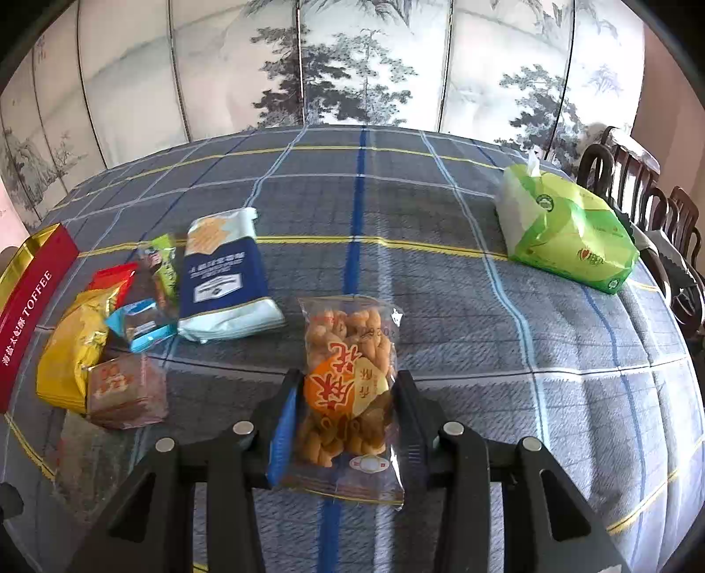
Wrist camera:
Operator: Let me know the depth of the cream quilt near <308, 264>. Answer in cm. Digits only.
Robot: No cream quilt visible
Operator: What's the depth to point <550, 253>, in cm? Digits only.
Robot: 16.3
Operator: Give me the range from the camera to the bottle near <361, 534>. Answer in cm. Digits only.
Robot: Not in view
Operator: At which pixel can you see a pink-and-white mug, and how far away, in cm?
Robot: Not in this picture
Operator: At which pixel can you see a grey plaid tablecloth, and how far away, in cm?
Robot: <441, 309>, 15.3 centimeters
